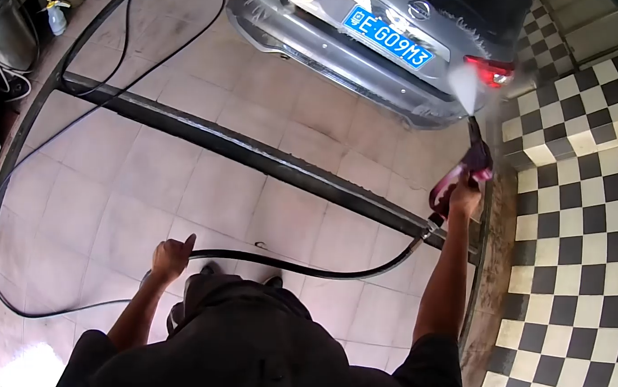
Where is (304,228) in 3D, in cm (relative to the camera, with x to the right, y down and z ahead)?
(-2.4, 18.7, 150.2)

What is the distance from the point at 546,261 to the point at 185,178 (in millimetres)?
3009

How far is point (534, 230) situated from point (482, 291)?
34.48 inches

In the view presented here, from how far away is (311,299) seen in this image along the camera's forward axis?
1.486 m

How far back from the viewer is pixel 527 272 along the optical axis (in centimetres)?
200.6

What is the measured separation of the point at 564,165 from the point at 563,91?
730 mm

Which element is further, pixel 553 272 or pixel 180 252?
pixel 553 272

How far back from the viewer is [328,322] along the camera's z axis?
1.516m

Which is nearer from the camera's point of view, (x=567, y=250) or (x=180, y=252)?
(x=180, y=252)

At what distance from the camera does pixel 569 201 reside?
1.794 metres

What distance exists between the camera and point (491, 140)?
7.468 feet

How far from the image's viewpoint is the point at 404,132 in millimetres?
1884

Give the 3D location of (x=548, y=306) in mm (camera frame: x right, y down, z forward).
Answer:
(2216, 1000, 1667)

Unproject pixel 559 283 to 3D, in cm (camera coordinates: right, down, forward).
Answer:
(230.1, 77.7, 164.8)

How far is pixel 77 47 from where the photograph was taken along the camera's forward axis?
1.069 m

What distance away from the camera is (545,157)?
6.553ft

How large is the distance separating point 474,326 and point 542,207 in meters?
1.367

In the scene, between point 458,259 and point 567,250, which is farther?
point 567,250

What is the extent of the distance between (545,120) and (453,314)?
2.730 m

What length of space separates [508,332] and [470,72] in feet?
7.831

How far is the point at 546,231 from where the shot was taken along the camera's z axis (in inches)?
76.80
